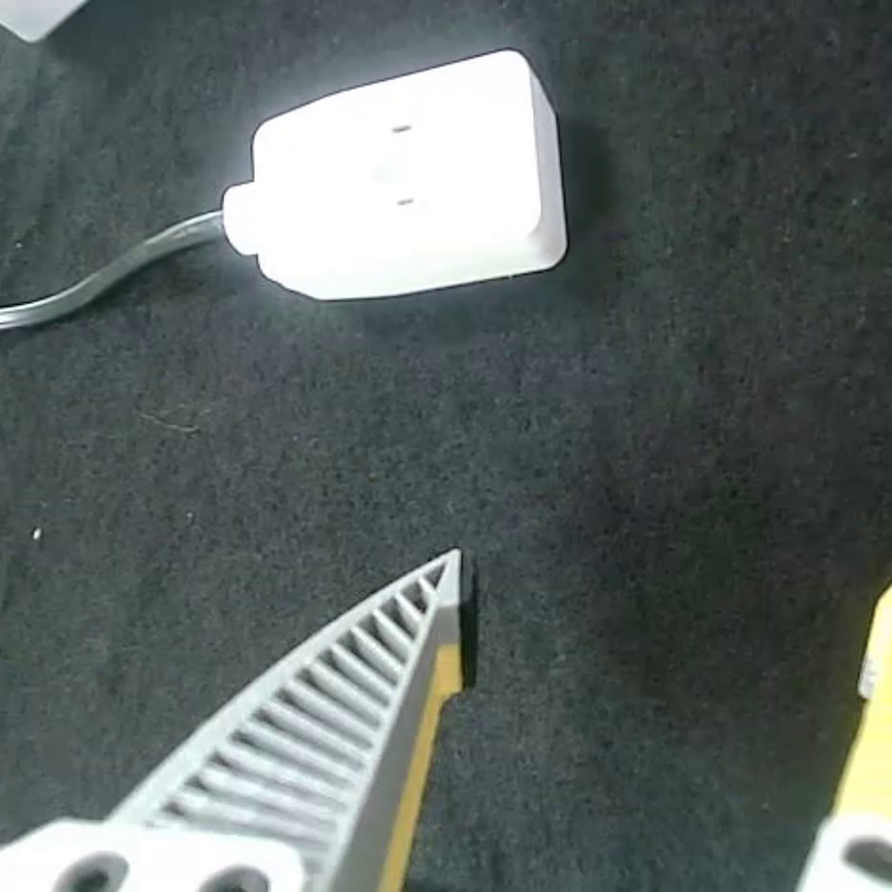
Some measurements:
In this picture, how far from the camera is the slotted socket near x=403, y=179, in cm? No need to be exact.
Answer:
The slotted socket near x=403, y=179 sits about 12 cm away.
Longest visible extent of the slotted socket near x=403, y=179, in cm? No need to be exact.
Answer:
Estimated 5 cm.
